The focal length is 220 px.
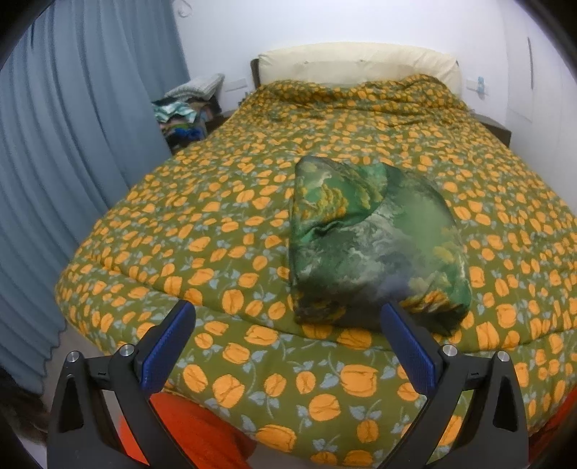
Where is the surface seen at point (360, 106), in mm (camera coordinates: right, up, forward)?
(446, 803, 1100)

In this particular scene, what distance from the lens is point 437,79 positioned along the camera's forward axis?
3.376 feet

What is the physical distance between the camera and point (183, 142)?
1.742m

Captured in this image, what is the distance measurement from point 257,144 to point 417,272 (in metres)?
0.871

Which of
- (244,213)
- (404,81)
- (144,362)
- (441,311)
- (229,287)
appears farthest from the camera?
(404,81)

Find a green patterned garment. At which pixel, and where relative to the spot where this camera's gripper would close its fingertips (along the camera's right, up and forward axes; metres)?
(371, 249), offset (0.100, 0.025, 0.115)

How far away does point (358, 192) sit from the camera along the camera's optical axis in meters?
0.305

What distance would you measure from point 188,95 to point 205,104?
8.42 inches

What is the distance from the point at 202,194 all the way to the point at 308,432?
0.655 m

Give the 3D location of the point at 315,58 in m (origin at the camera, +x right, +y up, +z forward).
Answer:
(0.234, 1.432, 1.309)

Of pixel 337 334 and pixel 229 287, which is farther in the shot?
pixel 229 287

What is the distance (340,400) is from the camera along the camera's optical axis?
0.703 feet

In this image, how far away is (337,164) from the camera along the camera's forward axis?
0.349m

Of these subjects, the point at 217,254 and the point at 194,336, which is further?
the point at 217,254

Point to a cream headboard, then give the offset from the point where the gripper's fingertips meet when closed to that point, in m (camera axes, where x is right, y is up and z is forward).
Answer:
(361,65), offset (0.568, 1.360, 1.092)

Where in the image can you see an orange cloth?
(195,433)

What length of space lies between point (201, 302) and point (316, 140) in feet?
2.491

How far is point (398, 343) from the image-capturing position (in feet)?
0.284

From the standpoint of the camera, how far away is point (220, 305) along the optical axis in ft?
1.193

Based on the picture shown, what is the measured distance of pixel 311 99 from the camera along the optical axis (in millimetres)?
1233
